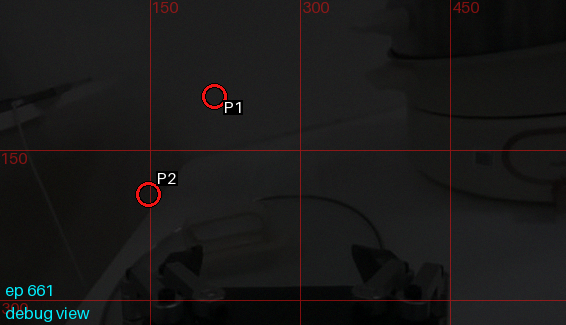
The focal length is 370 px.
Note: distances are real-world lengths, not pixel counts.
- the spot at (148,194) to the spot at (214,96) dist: 277 mm
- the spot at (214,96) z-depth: 739 mm
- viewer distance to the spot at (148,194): 823 mm
